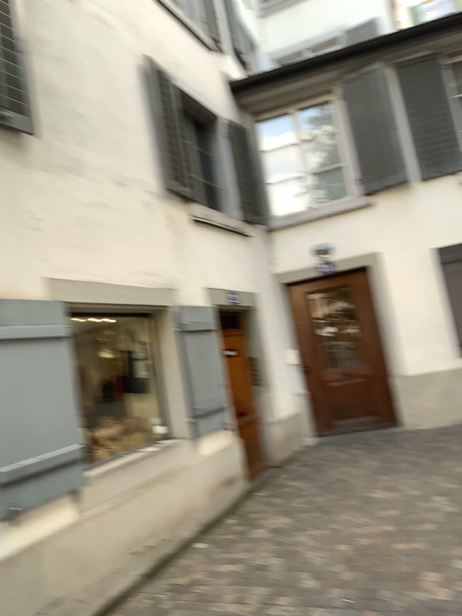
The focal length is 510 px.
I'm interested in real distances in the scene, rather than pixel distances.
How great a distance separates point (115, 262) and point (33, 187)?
87 cm

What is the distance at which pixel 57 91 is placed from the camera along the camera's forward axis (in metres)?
3.87

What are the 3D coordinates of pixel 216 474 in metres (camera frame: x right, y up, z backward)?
(-0.14, -1.56, -4.78)

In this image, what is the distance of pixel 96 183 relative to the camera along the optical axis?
4.09 metres

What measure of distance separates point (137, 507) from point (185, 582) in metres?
0.60

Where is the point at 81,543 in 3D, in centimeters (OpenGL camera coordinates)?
(-93, -147, -319)

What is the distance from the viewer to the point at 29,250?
10.9 ft

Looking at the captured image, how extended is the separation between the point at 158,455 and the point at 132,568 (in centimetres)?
82

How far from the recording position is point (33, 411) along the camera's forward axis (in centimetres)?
305

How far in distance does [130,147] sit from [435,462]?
163 inches

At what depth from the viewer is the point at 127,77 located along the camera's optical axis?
15.8 feet

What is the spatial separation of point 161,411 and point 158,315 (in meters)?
0.90

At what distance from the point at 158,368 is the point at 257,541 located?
5.61 ft

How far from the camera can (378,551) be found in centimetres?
338

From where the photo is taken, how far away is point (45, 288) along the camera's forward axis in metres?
3.38

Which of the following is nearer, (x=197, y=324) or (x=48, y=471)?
(x=48, y=471)

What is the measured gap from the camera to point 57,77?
3.90 metres

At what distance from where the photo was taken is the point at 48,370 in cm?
318

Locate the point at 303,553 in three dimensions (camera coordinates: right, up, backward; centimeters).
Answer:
(50, -172, -359)
